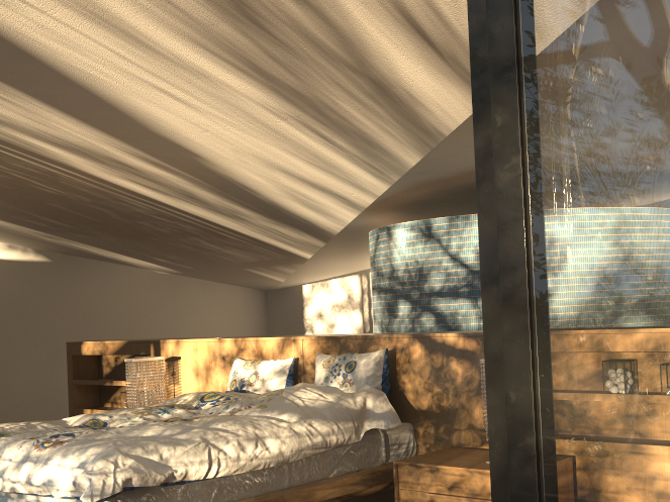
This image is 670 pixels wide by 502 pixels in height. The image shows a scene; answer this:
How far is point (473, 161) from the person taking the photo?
5.56 m

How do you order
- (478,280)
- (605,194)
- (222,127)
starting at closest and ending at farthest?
(605,194)
(222,127)
(478,280)

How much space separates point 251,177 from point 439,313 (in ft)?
5.11

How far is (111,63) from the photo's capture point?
4260 millimetres

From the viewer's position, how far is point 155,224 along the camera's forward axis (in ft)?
26.0

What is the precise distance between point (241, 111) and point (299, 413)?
160 centimetres

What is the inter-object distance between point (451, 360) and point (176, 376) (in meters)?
2.57

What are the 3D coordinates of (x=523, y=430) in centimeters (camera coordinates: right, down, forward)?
(27, 26, 126)

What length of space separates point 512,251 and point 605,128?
8.6 inches

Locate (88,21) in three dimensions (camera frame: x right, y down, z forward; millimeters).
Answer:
(-997, -934, 3830)

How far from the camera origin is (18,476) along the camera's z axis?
13.3 ft

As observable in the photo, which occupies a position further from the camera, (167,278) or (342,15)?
(167,278)

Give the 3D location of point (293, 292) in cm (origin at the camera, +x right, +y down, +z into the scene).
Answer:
(-52, 53, 1141)

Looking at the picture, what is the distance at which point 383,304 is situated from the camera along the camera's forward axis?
258 inches

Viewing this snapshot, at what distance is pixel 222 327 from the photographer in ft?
36.8

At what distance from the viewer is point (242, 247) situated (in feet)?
28.7

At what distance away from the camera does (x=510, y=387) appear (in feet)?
4.18

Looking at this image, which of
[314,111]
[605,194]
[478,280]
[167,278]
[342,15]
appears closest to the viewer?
[605,194]

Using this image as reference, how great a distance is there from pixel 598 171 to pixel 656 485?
43 centimetres

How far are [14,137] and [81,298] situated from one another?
4.55 m

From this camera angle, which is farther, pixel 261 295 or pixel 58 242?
pixel 261 295

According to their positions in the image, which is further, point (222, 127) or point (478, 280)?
point (478, 280)

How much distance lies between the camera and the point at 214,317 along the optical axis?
1114 cm
